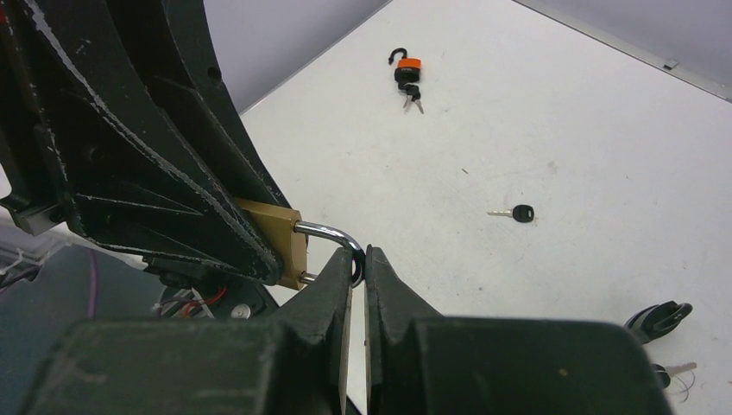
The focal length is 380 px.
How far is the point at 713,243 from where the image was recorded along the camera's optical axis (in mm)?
479

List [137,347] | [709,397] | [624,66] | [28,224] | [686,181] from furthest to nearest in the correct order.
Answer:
[624,66]
[686,181]
[709,397]
[28,224]
[137,347]

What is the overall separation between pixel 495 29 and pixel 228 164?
70.9 centimetres

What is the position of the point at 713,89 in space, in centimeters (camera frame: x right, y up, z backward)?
(55.0, 18.4, -58.3)

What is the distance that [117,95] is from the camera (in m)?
0.112

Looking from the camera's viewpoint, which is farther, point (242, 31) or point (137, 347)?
point (242, 31)

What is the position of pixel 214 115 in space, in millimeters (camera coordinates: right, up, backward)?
(-56, 35, -142)

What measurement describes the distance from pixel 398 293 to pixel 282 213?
0.064 metres

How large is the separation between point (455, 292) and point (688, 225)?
1.057 feet

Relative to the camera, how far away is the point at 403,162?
2.005ft

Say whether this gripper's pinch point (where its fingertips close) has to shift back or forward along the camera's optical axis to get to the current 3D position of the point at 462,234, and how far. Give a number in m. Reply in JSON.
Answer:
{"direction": "forward", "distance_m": 0.393}

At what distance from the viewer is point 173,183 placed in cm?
13.4

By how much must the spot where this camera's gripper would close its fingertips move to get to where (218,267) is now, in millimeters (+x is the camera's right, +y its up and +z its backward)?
(-55, -6, 0)

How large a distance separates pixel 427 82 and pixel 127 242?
2.023 feet

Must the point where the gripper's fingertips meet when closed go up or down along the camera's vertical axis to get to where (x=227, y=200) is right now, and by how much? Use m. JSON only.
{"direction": "up", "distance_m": 0.021}

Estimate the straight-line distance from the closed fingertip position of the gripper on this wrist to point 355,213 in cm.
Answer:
43.8

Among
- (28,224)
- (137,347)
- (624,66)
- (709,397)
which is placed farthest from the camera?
(624,66)

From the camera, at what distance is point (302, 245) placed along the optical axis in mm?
147

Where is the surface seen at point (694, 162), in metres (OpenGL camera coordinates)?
(0.474, 0.064, -0.530)

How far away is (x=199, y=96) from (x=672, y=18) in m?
0.743

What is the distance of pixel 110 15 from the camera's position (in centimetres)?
11.3

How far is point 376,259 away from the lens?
124 millimetres

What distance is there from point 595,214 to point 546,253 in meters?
0.092

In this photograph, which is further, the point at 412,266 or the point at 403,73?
the point at 403,73

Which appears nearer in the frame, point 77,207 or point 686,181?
point 77,207

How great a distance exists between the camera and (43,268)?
64.2 cm

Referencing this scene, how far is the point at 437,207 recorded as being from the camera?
56.7cm
